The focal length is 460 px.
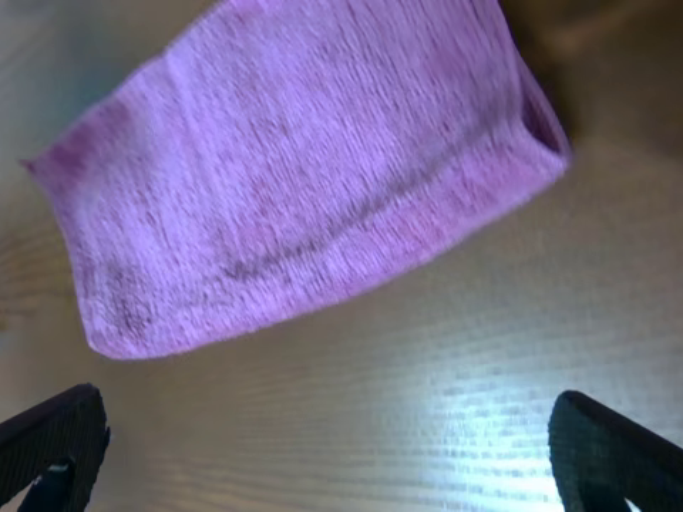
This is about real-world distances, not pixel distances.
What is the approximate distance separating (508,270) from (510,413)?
58 millimetres

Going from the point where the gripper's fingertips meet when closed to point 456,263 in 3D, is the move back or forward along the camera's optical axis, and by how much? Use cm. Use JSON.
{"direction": "forward", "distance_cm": 9.8}

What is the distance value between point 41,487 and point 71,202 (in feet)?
0.890

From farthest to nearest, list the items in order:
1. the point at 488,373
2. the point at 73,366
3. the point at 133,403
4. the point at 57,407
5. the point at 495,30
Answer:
the point at 73,366, the point at 133,403, the point at 488,373, the point at 495,30, the point at 57,407

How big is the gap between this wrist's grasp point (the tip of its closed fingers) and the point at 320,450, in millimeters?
167

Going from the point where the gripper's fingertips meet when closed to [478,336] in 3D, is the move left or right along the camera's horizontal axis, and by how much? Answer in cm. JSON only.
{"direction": "right", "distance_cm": 6.0}

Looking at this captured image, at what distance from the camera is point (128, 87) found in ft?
0.878

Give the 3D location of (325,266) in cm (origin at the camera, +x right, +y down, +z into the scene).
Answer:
(-0.8, 0.5, 22.1)

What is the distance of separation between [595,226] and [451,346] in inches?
2.87

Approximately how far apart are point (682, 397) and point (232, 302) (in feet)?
0.666

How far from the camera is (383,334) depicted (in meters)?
0.216

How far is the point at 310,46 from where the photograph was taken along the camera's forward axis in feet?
0.694

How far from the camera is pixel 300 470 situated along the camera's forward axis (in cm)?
25.6

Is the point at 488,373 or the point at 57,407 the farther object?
the point at 488,373

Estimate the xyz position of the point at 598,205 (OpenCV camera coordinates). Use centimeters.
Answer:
(8.9, -1.8, 16.3)

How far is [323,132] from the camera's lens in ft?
0.705

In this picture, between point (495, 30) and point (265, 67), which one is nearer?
point (495, 30)

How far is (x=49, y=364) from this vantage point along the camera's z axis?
41.2cm

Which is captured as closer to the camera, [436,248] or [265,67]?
[436,248]

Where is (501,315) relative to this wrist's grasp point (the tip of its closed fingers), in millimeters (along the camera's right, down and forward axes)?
(67, -11, 91)

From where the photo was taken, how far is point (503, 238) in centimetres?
18.1

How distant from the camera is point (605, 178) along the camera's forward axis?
16.1cm

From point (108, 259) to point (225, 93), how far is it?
0.473 ft

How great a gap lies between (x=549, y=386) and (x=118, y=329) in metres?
0.253

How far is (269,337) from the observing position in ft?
0.838

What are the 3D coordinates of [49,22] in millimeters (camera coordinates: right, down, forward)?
(-223, -179, 339)

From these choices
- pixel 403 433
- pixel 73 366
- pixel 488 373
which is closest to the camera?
pixel 488 373
